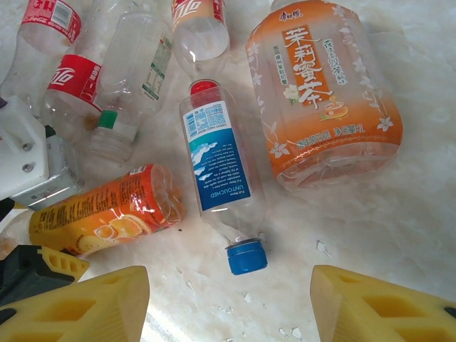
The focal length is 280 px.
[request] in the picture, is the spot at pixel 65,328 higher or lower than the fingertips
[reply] lower
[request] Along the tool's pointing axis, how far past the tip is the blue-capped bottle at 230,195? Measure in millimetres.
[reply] 119
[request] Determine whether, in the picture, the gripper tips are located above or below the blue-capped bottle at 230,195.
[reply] below
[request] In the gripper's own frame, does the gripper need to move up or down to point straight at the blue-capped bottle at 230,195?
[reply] down
